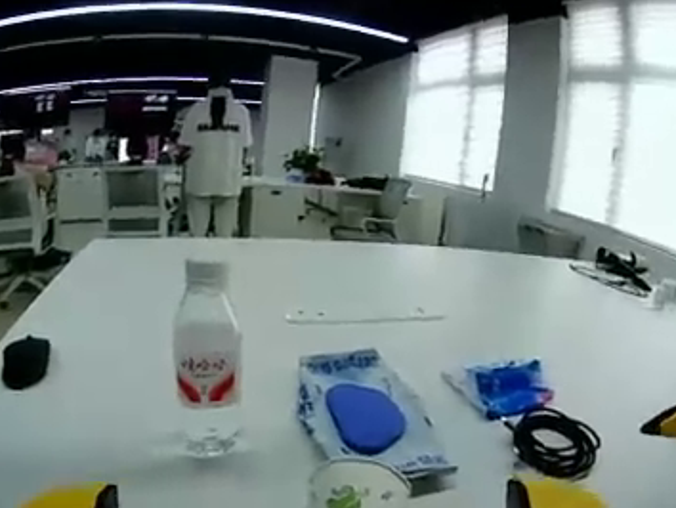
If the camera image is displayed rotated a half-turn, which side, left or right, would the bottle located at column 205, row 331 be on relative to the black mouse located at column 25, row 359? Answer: left
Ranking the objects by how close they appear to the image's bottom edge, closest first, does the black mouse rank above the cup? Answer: no
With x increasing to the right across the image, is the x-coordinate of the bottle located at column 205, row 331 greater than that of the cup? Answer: no
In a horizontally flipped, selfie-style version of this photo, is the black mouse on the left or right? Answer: right
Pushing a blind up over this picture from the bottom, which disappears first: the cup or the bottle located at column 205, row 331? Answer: the cup
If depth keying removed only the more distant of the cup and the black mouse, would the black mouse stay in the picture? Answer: no
